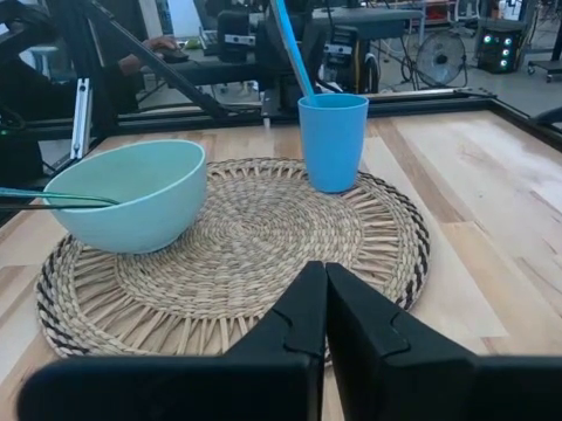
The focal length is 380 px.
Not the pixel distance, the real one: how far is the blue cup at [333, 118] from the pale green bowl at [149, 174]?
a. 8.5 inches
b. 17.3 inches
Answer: a.
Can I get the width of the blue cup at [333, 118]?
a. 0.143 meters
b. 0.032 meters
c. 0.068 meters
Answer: c.
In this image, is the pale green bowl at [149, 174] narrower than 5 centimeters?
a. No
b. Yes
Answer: a.
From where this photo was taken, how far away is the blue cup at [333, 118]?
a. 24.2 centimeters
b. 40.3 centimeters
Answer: b.
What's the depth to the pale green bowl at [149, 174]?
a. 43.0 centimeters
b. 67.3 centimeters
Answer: a.
